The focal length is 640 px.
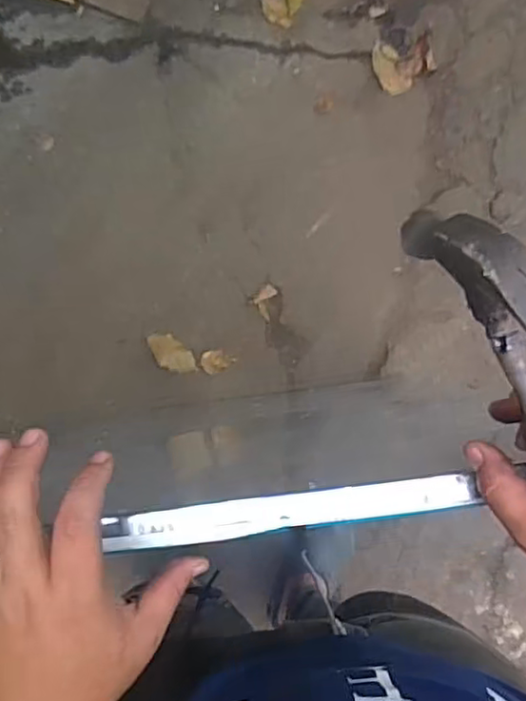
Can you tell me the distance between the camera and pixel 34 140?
1388 mm

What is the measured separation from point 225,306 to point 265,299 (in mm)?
84

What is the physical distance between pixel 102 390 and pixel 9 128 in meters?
0.584

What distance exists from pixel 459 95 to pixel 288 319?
0.594 metres

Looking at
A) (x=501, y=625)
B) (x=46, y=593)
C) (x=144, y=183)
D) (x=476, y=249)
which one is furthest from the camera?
(x=144, y=183)

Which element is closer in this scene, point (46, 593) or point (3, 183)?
point (46, 593)

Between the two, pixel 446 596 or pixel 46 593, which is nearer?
pixel 46 593

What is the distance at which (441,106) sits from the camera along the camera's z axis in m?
1.422

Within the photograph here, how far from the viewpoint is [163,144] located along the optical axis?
138.1 cm

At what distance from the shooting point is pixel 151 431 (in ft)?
4.188

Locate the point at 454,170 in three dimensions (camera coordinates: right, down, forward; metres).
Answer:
(0.396, -0.363, 1.387)

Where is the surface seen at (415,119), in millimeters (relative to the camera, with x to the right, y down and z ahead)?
(319, -475, 1418)

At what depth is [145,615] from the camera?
339 millimetres

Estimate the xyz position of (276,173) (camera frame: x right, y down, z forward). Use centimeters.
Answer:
(2.7, -36.1, 139.6)

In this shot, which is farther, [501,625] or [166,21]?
[166,21]

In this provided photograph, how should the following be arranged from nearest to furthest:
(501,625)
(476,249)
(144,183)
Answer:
(476,249)
(501,625)
(144,183)

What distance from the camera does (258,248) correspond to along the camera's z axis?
1.365 metres

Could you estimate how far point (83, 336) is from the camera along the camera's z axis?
1323mm

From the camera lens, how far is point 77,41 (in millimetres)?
1427

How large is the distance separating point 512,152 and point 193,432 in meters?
0.871

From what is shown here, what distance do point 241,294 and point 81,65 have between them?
1.923 ft

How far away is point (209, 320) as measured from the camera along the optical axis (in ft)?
4.360

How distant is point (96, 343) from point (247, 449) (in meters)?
0.380
